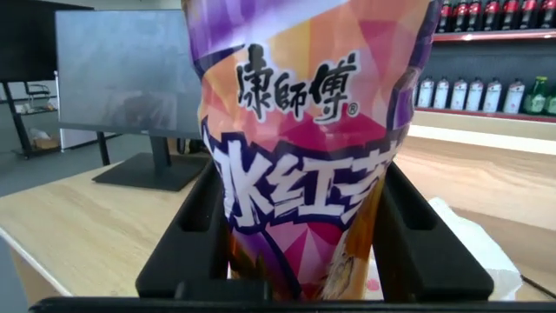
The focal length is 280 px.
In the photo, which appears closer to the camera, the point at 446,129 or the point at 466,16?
the point at 446,129

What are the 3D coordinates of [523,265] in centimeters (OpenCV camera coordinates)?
(35.1, 15.3, 40.4)

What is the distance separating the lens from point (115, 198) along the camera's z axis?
59.3cm

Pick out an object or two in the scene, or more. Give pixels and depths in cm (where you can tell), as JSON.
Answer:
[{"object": "bottle", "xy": [303, 165], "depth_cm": 6.6}, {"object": "bag", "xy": [473, 248]}]

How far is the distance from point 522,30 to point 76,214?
1.734 meters

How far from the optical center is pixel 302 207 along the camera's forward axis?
0.072 m

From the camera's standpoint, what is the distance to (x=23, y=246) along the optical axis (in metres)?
0.444

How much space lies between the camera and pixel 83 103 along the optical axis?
2.238ft

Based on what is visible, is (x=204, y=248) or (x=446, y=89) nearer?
(x=204, y=248)

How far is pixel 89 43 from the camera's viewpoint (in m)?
0.658

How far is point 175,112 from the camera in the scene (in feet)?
2.097

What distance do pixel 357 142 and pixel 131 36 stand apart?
730 mm

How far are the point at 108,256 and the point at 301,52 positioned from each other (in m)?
0.480

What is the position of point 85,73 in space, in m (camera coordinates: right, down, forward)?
(-0.460, -0.204, 0.670)

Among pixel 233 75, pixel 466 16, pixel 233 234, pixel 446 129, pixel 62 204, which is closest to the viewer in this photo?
pixel 233 75

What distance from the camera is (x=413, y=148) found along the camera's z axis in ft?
1.850

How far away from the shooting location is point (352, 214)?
76mm

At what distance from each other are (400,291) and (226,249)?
5.1 cm
